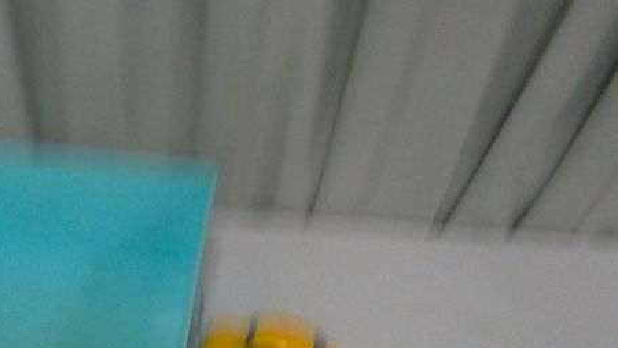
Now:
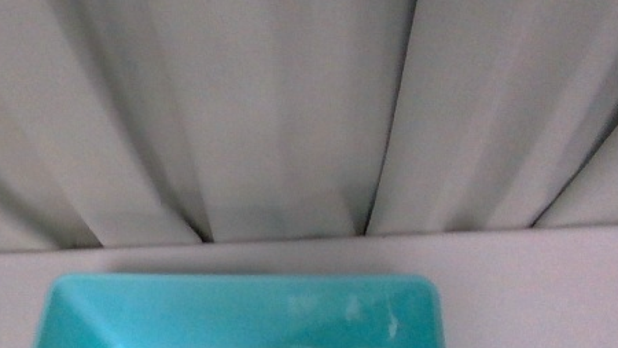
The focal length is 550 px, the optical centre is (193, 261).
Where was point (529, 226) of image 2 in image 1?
[306, 210]
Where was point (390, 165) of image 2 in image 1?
[201, 125]
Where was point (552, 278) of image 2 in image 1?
[315, 242]
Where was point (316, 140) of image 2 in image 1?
[151, 90]
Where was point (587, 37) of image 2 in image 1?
[304, 30]
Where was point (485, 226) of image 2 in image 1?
[275, 203]
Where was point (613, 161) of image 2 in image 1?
[340, 141]
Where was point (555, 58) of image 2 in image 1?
[290, 43]
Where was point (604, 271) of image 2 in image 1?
[350, 243]
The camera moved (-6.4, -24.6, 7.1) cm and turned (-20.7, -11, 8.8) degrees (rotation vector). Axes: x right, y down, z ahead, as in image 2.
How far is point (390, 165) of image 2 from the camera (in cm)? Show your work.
In image 1: (201, 125)
Lens distortion: small
Corrected for the turn = (201, 125) rotated by (20.7, 11, -8.8) degrees = (277, -132)
Disparity in y = -132 − 165 = -297 px
Pixels from centre = -132 − 261 = -393 px
Depth = (focal length × move down − pixels from centre × move ahead) ÷ disparity = (550 × (-24.6) − (-393) × 7.1) ÷ (-297) = (-13530 − (-2790.3)) ÷ (-297) = -10739.7 ÷ (-297) = 36.2 cm
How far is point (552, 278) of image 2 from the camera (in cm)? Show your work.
In image 1: (315, 242)
Lens distortion: small
Corrected for the turn = (315, 242) rotated by (20.7, 11, -8.8) degrees = (428, -9)
Disparity in y = -9 − 278 = -287 px
Pixels from centre = -9 − 261 = -270 px
Depth = (focal length × move down − pixels from centre × move ahead) ÷ disparity = (550 × (-24.6) − (-270) × 7.1) ÷ (-287) = (-13530 − (-1917)) ÷ (-287) = -11613 ÷ (-287) = 40.5 cm
